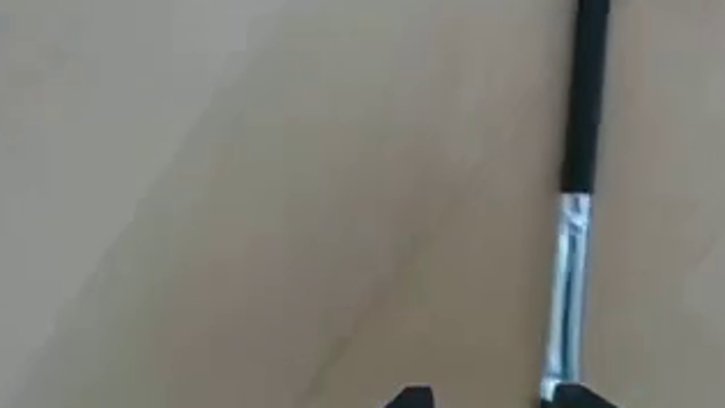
Work out how far the surface at column 261, row 61 is from the camera's viewpoint.
Answer: 0.143 m
Work out how far the surface at column 107, row 65 is from the camera's viewpoint.
Answer: 0.143 m
Work out how far the surface at column 622, row 319 is from the camera's viewpoint.
Answer: 0.143 m
Work out how far the surface at column 403, row 51 is from the camera's viewpoint.
Answer: 0.143 m
